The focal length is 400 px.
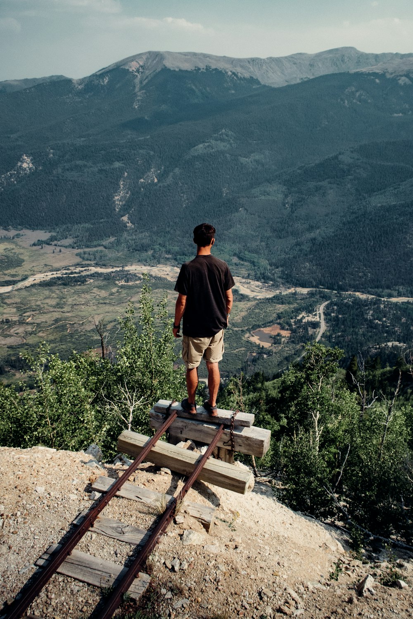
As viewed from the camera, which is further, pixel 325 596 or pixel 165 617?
pixel 325 596

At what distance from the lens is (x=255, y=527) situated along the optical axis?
766cm

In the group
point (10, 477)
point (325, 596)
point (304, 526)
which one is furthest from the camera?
point (304, 526)

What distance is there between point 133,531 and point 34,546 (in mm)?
1425

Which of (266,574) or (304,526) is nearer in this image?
(266,574)

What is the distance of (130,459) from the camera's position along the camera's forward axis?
10.7 meters

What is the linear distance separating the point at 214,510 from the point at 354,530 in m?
4.56

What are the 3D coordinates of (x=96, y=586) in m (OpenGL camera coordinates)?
(-1.41, -3.56, -5.09)

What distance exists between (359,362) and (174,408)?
7225 centimetres

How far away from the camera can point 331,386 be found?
30562 millimetres

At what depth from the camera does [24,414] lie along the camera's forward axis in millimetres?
17188

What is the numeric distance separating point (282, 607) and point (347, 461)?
16.1 meters

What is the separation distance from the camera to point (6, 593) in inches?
195

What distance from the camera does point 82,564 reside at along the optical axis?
532 centimetres

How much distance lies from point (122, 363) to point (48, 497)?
13191 mm

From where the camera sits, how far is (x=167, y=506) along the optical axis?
6.62 metres

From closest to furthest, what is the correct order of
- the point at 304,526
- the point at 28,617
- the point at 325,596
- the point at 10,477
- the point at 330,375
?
the point at 28,617 < the point at 325,596 < the point at 10,477 < the point at 304,526 < the point at 330,375

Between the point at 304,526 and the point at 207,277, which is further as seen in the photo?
the point at 304,526

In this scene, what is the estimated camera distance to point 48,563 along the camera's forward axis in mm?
5352

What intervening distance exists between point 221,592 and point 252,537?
184 centimetres

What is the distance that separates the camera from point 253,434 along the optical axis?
8.33 metres

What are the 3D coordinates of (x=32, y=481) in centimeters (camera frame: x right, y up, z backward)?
(-329, -325, -746)

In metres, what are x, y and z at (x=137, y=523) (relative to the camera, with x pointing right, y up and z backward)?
(-1.10, -3.40, -6.28)
